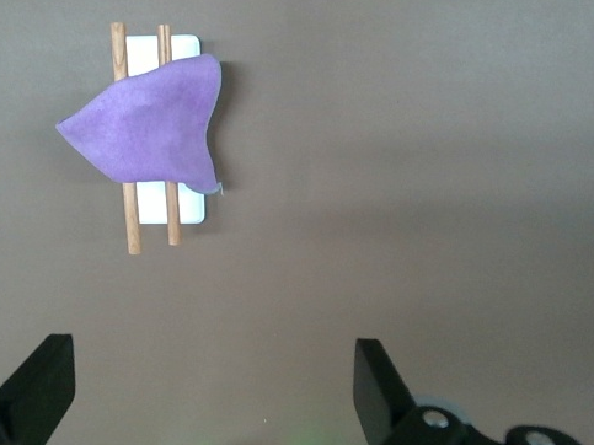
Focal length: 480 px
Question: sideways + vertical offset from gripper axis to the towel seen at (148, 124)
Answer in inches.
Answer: 3.6 in left, then 3.7 in up

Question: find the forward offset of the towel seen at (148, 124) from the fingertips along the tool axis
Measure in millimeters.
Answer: Approx. 337 mm

